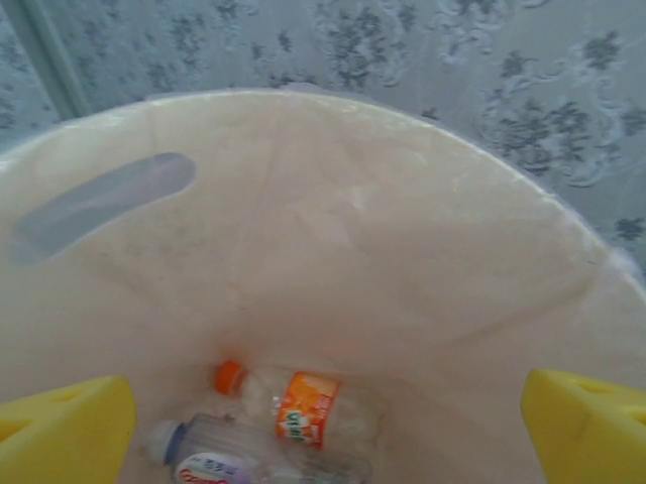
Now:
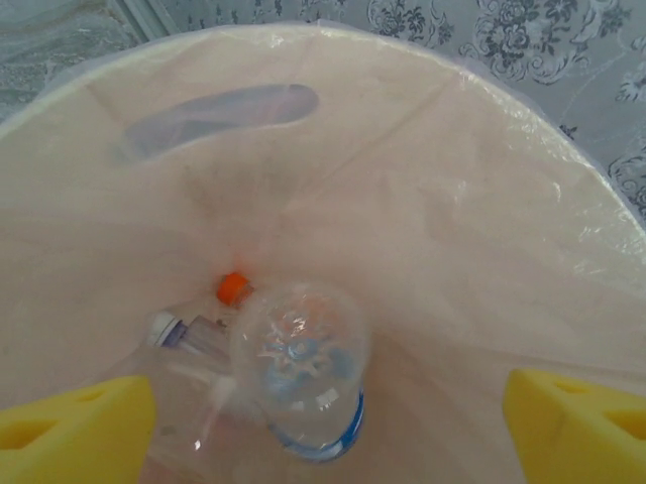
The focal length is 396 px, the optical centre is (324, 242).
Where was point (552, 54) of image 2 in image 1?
[385, 61]
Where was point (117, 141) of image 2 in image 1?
[13, 242]
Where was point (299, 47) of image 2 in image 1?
[140, 121]
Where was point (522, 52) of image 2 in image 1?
[366, 71]
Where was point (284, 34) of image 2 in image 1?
[120, 114]
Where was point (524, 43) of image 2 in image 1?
[364, 63]
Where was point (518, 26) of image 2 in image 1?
[351, 53]
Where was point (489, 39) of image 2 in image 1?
[339, 72]
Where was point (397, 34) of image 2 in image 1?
hidden
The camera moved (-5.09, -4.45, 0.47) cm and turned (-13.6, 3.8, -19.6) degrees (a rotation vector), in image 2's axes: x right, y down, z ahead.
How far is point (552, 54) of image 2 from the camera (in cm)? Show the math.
Same point in image 1: (385, 61)
Lens distortion: small
Without the rotation = (385, 61) rotated by (13.6, -3.8, 19.6) degrees = (447, -30)
Parallax in x = 447 - 552 = -105 px
Pixels from centre = 447 - 324 = 123 px
Depth = (focal length · move right - pixels from centre · move ahead) / parallax = (396 · (-5.09) - 123 · 0.47) / (-105) = (-2015.64 - 57.81) / (-105) = -2073.45 / (-105) = 19.7 cm
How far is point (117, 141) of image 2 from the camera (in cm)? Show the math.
Same point in image 1: (13, 242)
Lens distortion: small
Without the rotation = (13, 242) rotated by (13.6, -3.8, 19.6) degrees = (-16, 21)
Parallax in x = -16 - 117 = -133 px
Pixels from centre = -16 - 324 = -340 px
Depth = (focal length · move right - pixels from centre · move ahead) / parallax = (396 · (-5.09) - (-340) · 0.47) / (-133) = (-2015.64 - (-159.8)) / (-133) = -1855.84 / (-133) = 14.0 cm
